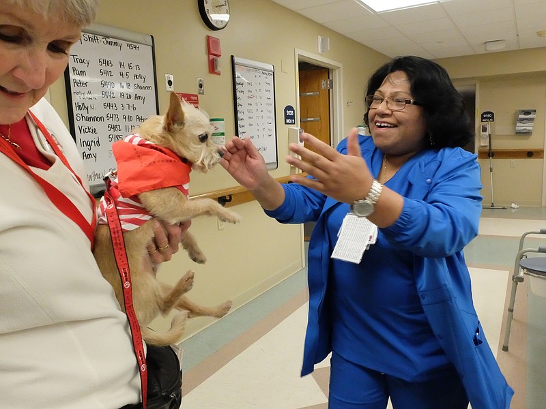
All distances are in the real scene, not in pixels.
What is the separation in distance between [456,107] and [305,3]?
10.7ft

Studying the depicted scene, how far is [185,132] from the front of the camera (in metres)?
1.38

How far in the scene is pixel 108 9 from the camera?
8.14 feet

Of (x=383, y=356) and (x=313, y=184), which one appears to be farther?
(x=383, y=356)

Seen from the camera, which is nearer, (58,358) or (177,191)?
(58,358)

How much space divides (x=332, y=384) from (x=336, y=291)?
35 cm

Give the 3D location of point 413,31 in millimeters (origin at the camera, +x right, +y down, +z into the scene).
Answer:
(1986, -2447, 5707)

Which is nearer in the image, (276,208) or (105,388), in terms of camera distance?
(105,388)

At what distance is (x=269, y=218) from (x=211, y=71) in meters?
1.56

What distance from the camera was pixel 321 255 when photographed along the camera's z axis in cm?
149

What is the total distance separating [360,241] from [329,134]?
15.0ft

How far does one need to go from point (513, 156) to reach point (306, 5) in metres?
6.08

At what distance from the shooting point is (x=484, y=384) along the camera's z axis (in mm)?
1221

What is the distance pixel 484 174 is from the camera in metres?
8.54

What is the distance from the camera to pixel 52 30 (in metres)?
0.60

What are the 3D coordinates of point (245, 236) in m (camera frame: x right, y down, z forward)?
(-0.26, 0.31, 3.83)

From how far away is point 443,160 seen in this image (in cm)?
134

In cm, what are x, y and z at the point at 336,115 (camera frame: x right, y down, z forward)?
(89, -124, 564)

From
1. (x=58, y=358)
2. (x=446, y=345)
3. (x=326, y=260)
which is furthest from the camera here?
(x=326, y=260)

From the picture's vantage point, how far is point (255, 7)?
381 centimetres

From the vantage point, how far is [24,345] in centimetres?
61

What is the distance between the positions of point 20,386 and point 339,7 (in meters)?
4.65

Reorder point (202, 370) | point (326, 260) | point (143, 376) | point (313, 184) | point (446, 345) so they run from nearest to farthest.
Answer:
point (143, 376), point (313, 184), point (446, 345), point (326, 260), point (202, 370)
